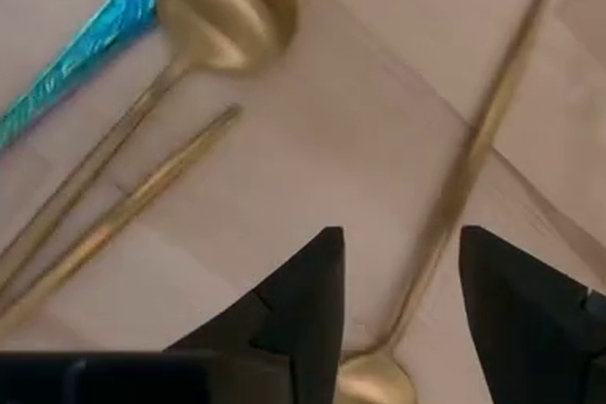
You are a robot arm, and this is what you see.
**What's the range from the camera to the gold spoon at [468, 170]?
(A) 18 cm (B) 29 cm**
(A) 18 cm

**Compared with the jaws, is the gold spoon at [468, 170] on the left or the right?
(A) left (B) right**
(B) right

